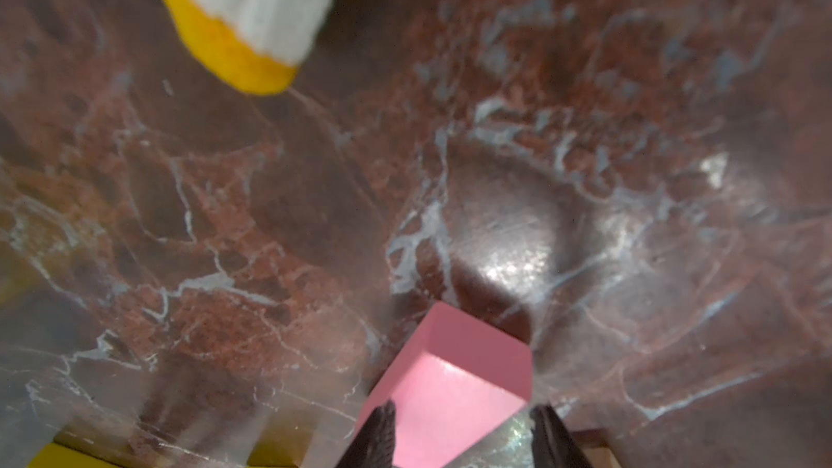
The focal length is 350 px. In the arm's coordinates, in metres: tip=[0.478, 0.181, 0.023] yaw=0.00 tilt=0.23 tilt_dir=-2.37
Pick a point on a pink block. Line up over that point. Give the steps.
Pink block: at (456, 379)
Where the gripper would land: (464, 418)
Offset right in the image ≈ -0.002 m
Offset up in the image ≈ 0.020 m
Image right, in the arm's axes = (cos(yaw), sin(yaw)) = (cos(0.00), sin(0.00)) = (1.000, 0.000)
Image up, in the arm's axes = (-sin(yaw), cos(yaw)) = (0.000, 1.000)
Move = offset right · image right + offset up · image up = -0.002 · (1.000, 0.000) + 0.020 · (0.000, 1.000) = (-0.002, 0.020) m
Target = tip + move = (0.478, 0.181) + (-0.002, 0.020) = (0.476, 0.201) m
Length of the move = √((-0.002)² + 0.020²) = 0.02010 m
Lined up to begin with (within 0.02 m)? 0.02010 ≥ 0.02, so no
